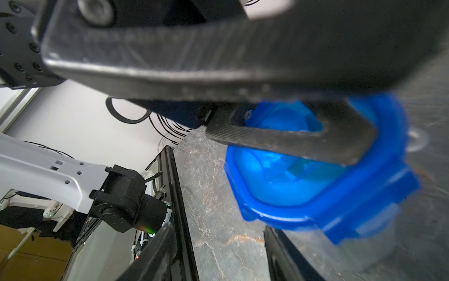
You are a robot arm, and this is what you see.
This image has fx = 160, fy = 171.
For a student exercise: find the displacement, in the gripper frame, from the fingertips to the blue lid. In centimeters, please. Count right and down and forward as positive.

2.9, -3.0, 0.6

